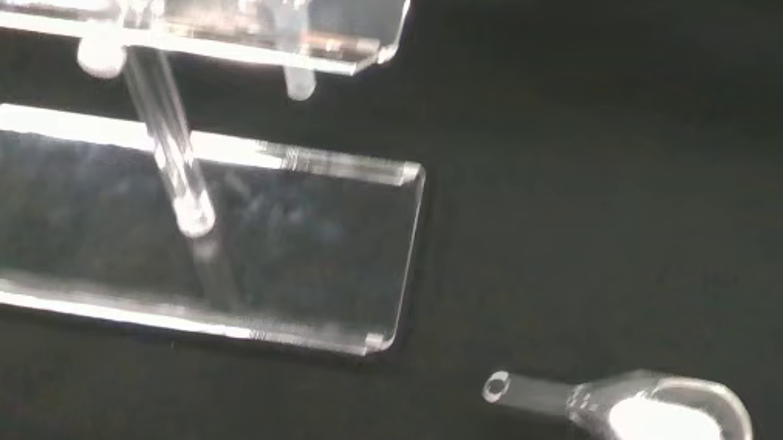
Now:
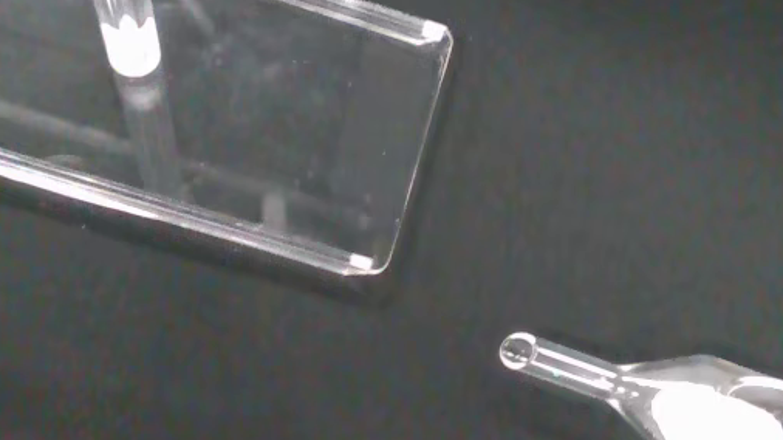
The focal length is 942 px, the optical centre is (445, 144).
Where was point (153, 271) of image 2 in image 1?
[225, 370]
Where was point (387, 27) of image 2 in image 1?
[376, 173]
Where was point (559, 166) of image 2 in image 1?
[516, 252]
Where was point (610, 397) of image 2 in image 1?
[570, 412]
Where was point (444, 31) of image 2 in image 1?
[419, 168]
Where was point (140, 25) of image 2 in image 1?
[198, 199]
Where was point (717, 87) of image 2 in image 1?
[631, 176]
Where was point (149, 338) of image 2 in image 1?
[226, 417]
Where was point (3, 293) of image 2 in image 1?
[122, 399]
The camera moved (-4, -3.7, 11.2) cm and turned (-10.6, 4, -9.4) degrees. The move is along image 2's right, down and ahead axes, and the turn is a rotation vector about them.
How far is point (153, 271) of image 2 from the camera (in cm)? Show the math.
Same point in image 1: (225, 370)
Lens distortion: small
With the camera's turn undone = (225, 370) rotated by (10.6, -4, 9.4) degrees = (141, 151)
Parallax in y = 151 - 271 = -120 px
Pixels from centre = 151 - 144 = 7 px
Depth = (focal length * move down - pixels from centre * move ahead) / parallax = (942 * (-3.7) - 7 * 11.2) / (-120) = (-3485.4 - 78.4) / (-120) = -3563.8 / (-120) = 29.7 cm
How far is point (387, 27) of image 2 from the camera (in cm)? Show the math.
Same point in image 1: (376, 173)
Lens distortion: small
With the camera's turn undone = (376, 173) rotated by (10.6, -4, 9.4) degrees = (319, -20)
Parallax in x = 319 - 387 = -68 px
Pixels from centre = 319 - 445 = -126 px
Depth = (focal length * move right - pixels from centre * move ahead) / parallax = (942 * (-4) - (-126) * 11.2) / (-68) = (-3768 - (-1411.2)) / (-68) = -2356.8 / (-68) = 34.7 cm
